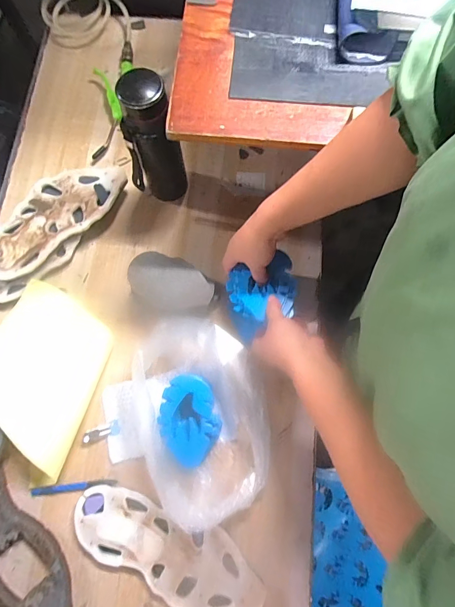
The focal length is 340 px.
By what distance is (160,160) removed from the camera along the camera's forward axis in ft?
1.923

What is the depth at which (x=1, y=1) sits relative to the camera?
0.920 m

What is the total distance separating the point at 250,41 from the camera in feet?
1.344

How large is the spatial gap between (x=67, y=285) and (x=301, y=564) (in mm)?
586

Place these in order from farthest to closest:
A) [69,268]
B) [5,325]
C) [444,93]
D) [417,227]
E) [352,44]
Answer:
[69,268] > [5,325] > [352,44] > [444,93] > [417,227]

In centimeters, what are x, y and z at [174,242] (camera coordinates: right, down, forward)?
(-10.0, -11.4, 64.5)

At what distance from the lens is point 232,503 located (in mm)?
475

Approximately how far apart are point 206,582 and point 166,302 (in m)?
0.404

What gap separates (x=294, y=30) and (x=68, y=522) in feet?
2.458

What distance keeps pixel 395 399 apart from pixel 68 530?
1.769 ft

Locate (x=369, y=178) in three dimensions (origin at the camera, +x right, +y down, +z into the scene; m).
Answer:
(0.137, -0.121, 0.330)

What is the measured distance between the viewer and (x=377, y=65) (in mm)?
396

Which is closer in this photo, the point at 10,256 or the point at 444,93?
the point at 444,93

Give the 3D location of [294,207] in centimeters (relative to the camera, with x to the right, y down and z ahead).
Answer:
(7.5, -10.6, 37.9)

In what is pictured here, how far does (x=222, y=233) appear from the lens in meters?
0.634

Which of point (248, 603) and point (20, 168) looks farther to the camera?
point (20, 168)

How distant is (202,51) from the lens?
1.342ft

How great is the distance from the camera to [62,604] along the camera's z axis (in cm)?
47.0

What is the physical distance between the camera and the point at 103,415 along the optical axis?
55.4cm

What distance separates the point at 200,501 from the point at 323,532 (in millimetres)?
687

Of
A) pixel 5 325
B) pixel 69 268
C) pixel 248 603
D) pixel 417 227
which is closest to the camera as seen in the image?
pixel 417 227

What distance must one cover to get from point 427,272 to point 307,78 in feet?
1.008

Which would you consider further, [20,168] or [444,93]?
[20,168]
